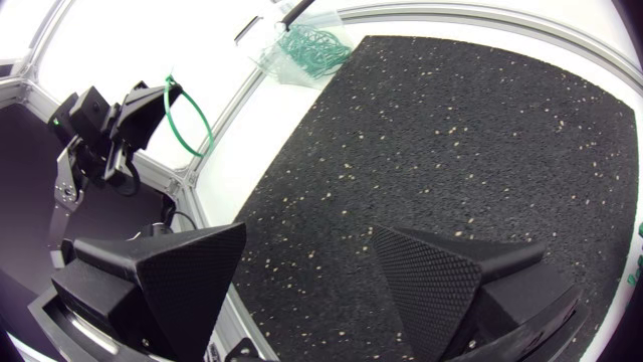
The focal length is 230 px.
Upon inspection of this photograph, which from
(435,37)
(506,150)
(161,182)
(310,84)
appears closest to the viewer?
(506,150)

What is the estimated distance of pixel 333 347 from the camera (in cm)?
21.8

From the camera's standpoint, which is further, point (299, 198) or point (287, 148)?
point (287, 148)

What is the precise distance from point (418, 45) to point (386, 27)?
157 millimetres

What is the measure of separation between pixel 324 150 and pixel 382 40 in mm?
278

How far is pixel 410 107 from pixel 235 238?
303mm

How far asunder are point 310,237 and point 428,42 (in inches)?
15.61

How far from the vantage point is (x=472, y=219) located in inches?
7.70

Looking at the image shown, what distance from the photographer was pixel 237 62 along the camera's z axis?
68.1 centimetres

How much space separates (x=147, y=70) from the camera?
0.515 metres

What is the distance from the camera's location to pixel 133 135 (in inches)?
7.62

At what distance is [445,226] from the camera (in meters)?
0.212

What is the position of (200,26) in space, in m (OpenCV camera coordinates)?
(-0.352, -0.450, 0.554)

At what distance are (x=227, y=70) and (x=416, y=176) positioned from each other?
2.203ft

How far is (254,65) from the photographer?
71.6 cm

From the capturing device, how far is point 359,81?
15.72 inches

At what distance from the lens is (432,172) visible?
248 millimetres

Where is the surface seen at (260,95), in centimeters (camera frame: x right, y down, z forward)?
(-15.7, -22.8, 66.3)

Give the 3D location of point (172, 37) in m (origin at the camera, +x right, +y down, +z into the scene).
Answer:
(-0.429, -0.405, 0.518)

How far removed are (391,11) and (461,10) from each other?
0.180 meters

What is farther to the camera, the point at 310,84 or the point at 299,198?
the point at 310,84

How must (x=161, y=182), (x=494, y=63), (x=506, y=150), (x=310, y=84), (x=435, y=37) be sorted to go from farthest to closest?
(x=161, y=182) > (x=310, y=84) > (x=435, y=37) > (x=494, y=63) > (x=506, y=150)

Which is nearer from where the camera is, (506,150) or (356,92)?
(506,150)
